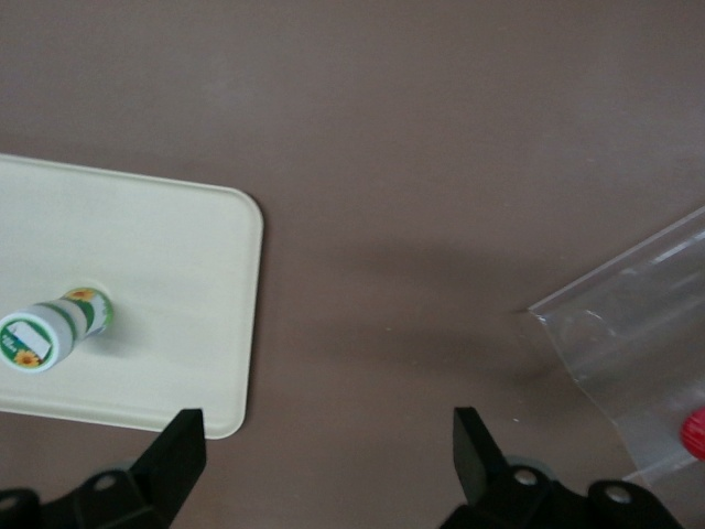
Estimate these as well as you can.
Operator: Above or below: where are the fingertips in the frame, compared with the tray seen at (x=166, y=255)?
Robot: below
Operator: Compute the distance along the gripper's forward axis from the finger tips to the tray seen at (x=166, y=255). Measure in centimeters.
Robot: 26.3 centimeters
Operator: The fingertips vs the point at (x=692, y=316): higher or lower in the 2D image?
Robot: lower
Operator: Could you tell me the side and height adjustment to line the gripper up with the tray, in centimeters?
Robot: 17.8 centimeters left, then 3.0 centimeters up
